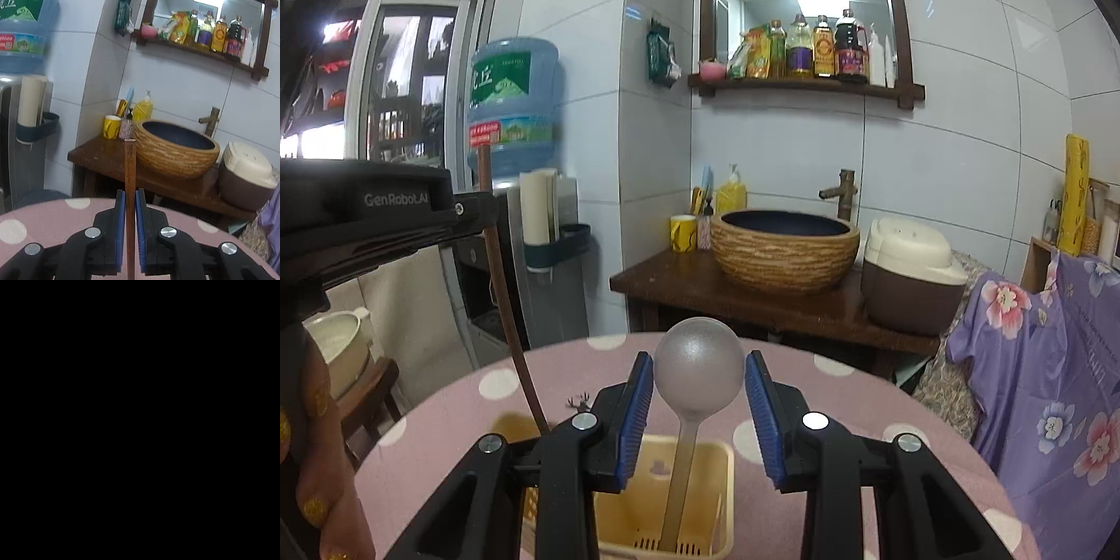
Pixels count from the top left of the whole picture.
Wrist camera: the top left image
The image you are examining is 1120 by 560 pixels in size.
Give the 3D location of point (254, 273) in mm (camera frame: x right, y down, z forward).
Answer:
(41, 46, 48)

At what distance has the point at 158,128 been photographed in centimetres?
96.5

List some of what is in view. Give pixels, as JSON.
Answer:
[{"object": "water dispenser", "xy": [3, 135]}, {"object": "brown wooden chopstick", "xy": [130, 173]}]

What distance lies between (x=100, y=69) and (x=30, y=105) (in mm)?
369

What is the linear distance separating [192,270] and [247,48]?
1060 millimetres

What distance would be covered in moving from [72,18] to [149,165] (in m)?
0.693

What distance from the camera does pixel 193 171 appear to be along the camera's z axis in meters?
0.719

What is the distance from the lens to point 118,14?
726 millimetres

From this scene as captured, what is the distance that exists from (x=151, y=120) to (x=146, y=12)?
2.082ft

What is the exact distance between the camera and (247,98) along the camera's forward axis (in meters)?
0.958

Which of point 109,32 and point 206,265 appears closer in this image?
point 206,265

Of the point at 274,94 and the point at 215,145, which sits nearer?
the point at 215,145

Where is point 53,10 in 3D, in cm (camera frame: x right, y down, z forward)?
(-34.4, -53.6, 60.8)

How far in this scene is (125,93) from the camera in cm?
111.5

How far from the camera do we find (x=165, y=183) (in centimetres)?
70.8

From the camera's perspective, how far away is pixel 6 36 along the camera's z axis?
49.7cm

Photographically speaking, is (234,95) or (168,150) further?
(234,95)

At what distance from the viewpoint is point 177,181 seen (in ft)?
2.405
